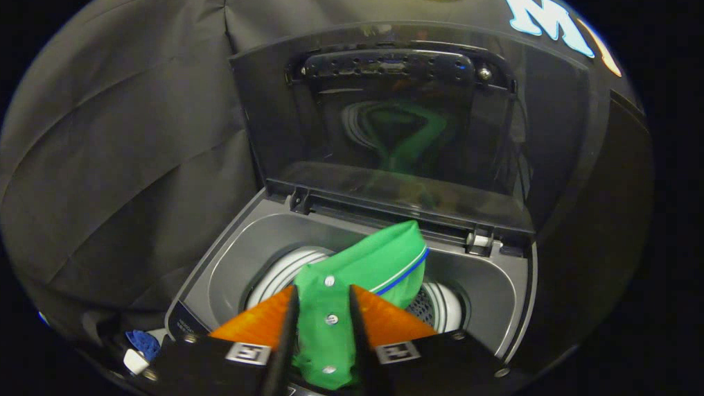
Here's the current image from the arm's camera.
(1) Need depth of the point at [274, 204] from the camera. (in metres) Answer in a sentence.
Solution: The point at [274, 204] sits about 0.320 m away.
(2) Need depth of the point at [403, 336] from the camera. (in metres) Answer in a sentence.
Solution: The point at [403, 336] sits about 0.080 m away.
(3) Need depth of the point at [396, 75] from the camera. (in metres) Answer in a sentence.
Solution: The point at [396, 75] sits about 0.165 m away.
